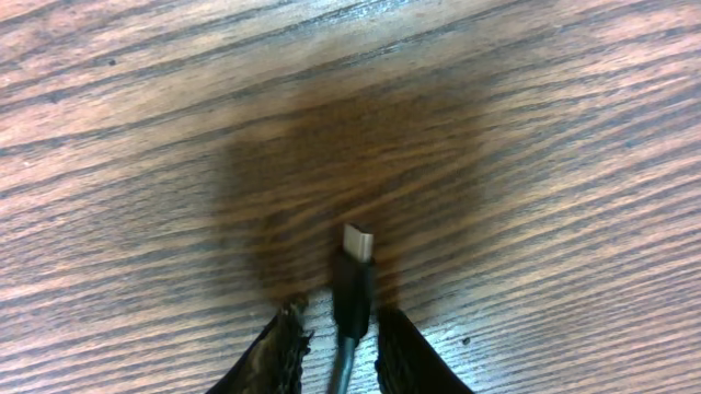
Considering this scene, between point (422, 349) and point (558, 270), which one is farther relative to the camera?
point (558, 270)

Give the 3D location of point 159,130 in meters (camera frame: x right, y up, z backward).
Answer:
(-0.045, 0.015, -0.084)

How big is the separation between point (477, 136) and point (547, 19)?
0.03 metres

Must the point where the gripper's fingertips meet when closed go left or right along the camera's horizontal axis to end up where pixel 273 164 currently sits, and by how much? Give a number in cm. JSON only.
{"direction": "left", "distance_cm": 1.8}

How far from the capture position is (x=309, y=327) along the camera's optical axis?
0.324 feet

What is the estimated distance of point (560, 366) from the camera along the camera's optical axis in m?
0.10

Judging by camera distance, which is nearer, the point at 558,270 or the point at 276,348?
the point at 276,348

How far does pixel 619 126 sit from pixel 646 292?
47mm

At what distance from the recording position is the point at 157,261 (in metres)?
0.09

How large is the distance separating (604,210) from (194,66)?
0.10m

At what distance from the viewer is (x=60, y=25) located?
77mm

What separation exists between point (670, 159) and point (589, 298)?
0.130 ft

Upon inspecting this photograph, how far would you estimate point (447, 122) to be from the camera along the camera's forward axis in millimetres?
82

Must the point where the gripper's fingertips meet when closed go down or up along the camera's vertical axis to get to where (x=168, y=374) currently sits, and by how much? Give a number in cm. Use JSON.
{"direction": "down", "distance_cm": 1.9}

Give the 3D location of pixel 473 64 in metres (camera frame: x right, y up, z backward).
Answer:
(0.028, 0.029, -0.079)

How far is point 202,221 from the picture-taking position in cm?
9.1

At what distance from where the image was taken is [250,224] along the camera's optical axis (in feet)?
0.30

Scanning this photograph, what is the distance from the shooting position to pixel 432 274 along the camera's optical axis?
9.3 centimetres

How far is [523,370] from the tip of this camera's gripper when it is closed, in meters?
0.05

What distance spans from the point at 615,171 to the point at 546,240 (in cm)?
2.3

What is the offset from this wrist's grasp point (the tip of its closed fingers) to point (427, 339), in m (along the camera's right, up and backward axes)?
(0.023, -0.005, -0.004)

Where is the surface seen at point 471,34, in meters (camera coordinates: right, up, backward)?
(0.027, 0.035, -0.077)

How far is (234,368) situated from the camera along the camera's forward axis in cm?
6.2
